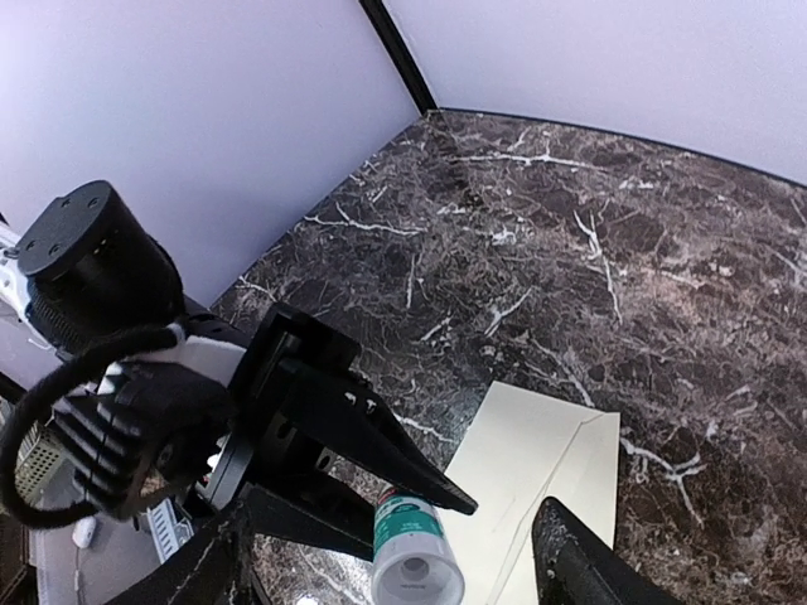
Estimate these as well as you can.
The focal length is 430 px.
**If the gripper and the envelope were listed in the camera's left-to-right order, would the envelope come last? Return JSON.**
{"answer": "yes"}

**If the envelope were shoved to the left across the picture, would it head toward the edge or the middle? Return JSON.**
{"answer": "the middle"}

